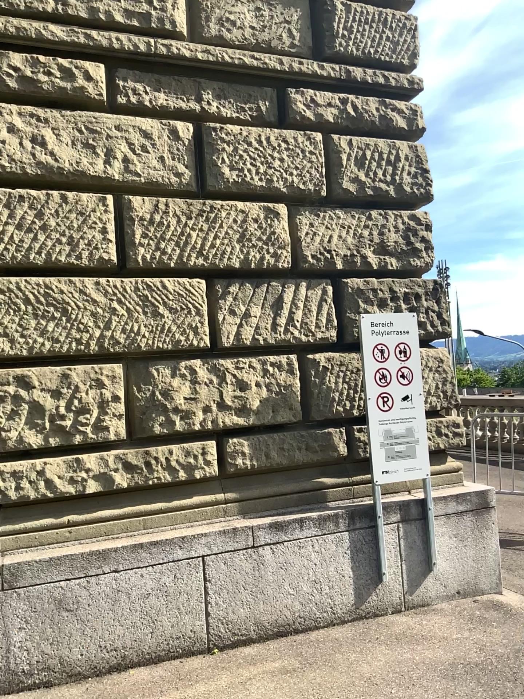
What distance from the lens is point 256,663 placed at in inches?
122

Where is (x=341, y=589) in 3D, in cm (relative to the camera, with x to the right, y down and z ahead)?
(49, 152, 358)

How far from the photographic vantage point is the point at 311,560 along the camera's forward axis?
3555 millimetres

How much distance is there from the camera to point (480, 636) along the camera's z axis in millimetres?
3338

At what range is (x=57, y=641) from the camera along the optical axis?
9.91 feet

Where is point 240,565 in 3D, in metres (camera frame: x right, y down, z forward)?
(-0.12, 1.30, 3.40)

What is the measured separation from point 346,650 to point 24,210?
9.97 ft

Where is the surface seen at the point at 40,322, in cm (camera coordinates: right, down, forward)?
(-123, -11, 327)

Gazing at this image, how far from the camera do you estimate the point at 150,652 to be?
3.17 m

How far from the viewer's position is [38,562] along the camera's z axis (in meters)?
3.03

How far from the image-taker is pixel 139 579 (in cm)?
320

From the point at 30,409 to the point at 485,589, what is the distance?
3187 millimetres

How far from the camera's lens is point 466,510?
3998 millimetres

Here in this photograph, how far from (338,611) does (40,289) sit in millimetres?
2599

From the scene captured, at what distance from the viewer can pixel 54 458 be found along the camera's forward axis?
323 centimetres
